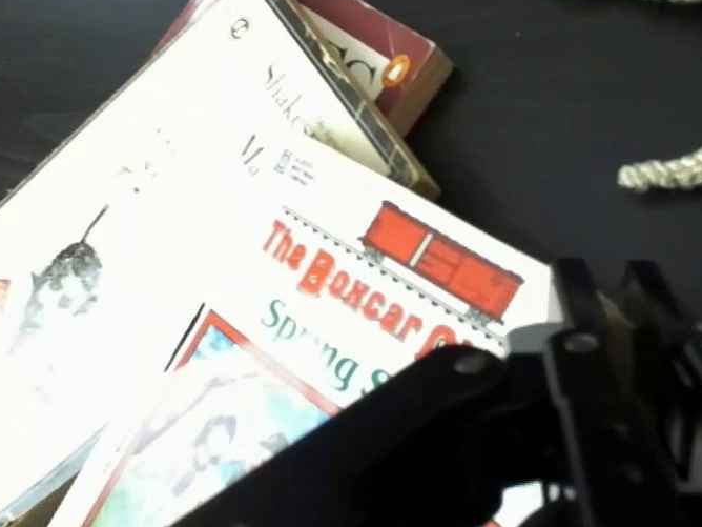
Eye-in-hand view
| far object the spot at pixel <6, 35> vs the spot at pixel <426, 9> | The spot at pixel <6, 35>. |
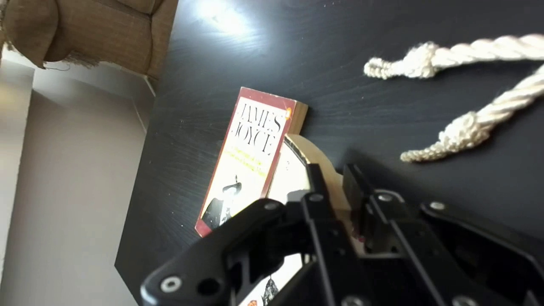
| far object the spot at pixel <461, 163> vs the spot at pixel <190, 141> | The spot at pixel <190, 141>. |
